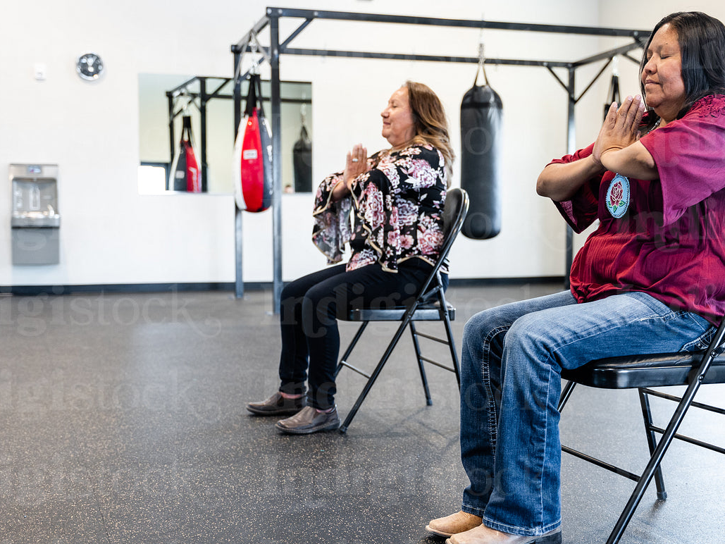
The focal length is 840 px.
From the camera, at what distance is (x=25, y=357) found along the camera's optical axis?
14.7 ft

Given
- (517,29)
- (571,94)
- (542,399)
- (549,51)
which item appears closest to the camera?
(542,399)

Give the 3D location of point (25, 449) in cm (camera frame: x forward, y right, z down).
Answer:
(270, -105, 55)

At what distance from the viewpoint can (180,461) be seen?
2542 millimetres

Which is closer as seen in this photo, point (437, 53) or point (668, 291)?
point (668, 291)

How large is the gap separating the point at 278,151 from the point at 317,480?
12.7ft

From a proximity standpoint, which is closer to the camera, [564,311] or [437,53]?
[564,311]

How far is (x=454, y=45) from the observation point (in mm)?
8633

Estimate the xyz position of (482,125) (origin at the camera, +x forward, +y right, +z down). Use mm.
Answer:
(6312, 904, -1102)

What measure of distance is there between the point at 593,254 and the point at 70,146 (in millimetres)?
6881

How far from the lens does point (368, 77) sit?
840 cm

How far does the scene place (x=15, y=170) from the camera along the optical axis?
7.76 meters

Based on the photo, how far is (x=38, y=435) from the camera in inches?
113

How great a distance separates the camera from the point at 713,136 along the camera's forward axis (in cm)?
159

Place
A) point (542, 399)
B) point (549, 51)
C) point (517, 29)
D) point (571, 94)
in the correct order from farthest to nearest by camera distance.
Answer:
point (549, 51) > point (571, 94) > point (517, 29) > point (542, 399)

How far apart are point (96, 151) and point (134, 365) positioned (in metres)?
4.22

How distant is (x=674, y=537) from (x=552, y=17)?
797 centimetres

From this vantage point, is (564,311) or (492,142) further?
(492,142)

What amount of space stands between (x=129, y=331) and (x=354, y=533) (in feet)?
12.5

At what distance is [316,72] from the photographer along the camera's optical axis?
8.23m

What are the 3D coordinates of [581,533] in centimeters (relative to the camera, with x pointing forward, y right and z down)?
(189, 50, 60)

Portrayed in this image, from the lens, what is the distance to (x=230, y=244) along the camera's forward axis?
27.1ft

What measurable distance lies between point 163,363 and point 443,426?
1.85 meters
